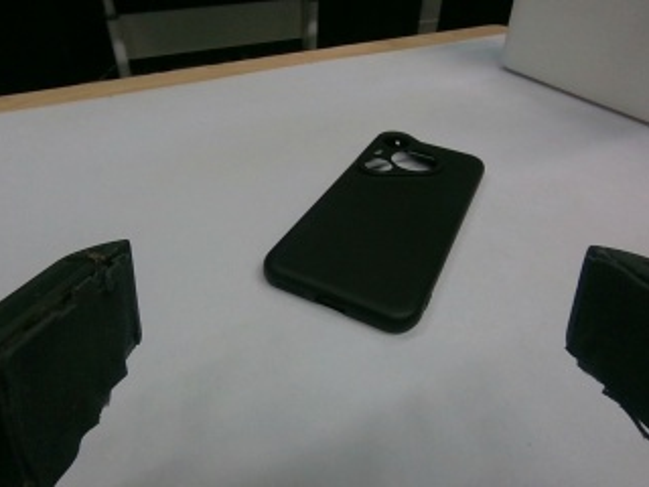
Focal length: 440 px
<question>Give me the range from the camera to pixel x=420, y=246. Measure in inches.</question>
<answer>8.6 inches</answer>
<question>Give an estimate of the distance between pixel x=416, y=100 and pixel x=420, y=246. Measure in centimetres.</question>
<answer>21.6 centimetres</answer>
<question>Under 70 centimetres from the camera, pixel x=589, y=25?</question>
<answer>Yes</answer>
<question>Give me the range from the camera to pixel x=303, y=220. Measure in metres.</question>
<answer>0.230 metres</answer>
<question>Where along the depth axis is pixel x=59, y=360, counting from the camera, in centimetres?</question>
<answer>6.5 centimetres</answer>
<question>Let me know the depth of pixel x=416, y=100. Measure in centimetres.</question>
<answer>39.0 centimetres</answer>
